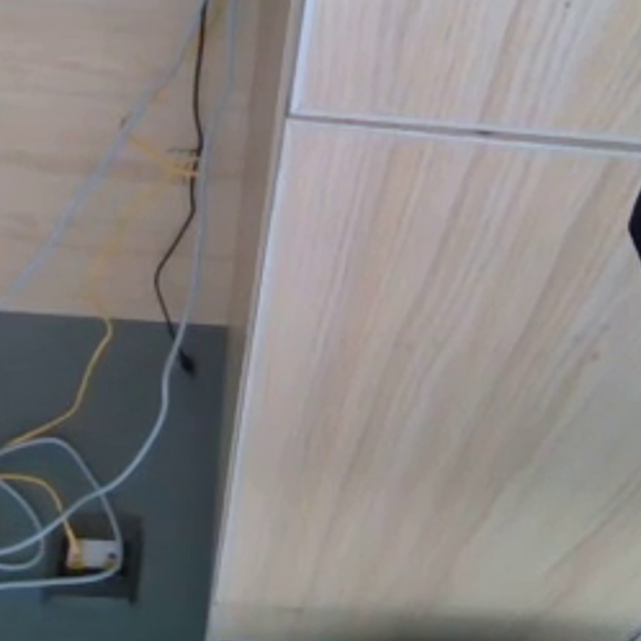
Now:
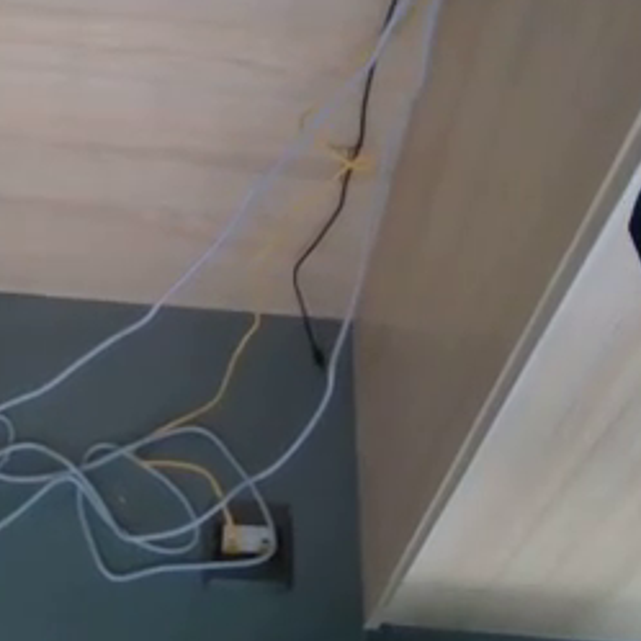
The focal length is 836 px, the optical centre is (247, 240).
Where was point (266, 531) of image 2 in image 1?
[113, 545]
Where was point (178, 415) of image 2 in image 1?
[35, 426]
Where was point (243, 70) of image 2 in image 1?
[60, 75]
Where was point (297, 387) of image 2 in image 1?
[161, 395]
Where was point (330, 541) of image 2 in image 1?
[179, 553]
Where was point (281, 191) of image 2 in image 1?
[124, 197]
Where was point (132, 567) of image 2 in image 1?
out of view
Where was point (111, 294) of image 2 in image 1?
out of view
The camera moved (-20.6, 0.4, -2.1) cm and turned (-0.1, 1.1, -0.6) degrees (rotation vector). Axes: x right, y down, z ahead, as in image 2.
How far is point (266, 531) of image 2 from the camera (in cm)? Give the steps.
Match in image 1: (113, 545)
Lens distortion: small
Without the rotation = (113, 545) rotated by (0.1, -1.1, 0.6) degrees = (93, 543)
Disparity in x = 93 - 266 = -173 px
Pixels from centre = 93 - 247 = -154 px
Depth = (focal length * move right - pixels from centre * move ahead) / disparity = (836 * (-20.6) - (-154) * (-2.1)) / (-173) = (-17221.6 - 323.4) / (-173) = -17545 / (-173) = 101.4 cm
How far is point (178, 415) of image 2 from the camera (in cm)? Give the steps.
Match in image 1: (35, 426)
Lens distortion: small
Without the rotation = (35, 426) rotated by (0.1, -1.1, 0.6) degrees = (16, 423)
Disparity in x = 16 - 178 = -162 px
Pixels from centre = 16 - 247 = -231 px
Depth = (focal length * move right - pixels from centre * move ahead) / disparity = (836 * (-20.6) - (-231) * (-2.1)) / (-162) = (-17221.6 - 485.1) / (-162) = -17706.7 / (-162) = 109.3 cm
